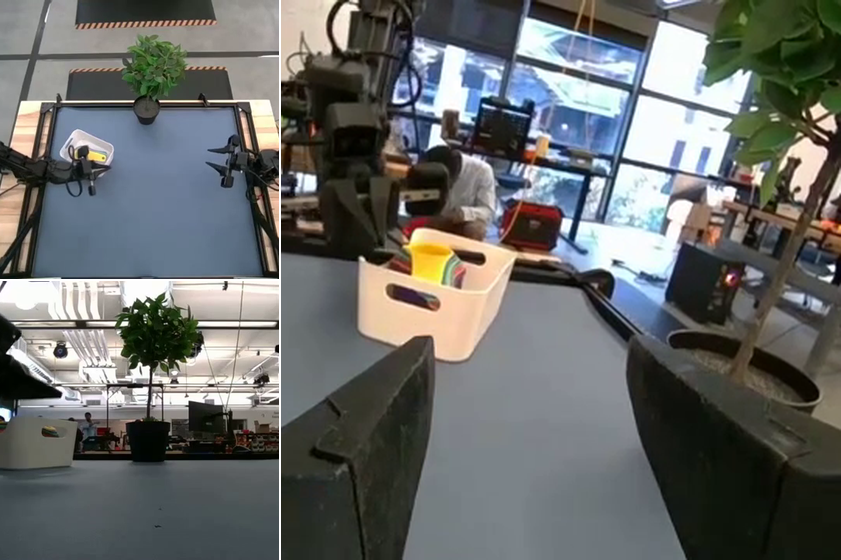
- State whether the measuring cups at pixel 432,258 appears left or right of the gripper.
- left
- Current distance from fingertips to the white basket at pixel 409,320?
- 15.6 inches
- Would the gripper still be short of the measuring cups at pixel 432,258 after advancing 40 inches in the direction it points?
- no
